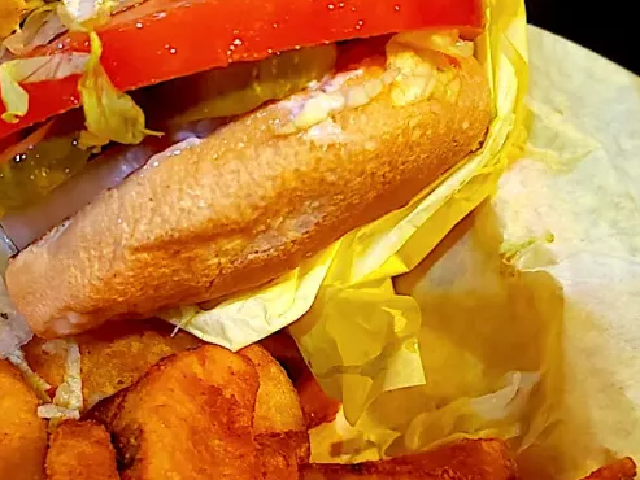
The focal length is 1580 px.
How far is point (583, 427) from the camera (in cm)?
31.2
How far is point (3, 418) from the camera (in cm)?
28.4
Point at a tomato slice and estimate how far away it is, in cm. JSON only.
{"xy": [216, 39], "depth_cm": 28.2}
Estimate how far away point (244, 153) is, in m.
0.287
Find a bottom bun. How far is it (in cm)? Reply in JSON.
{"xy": [256, 195], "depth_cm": 28.8}
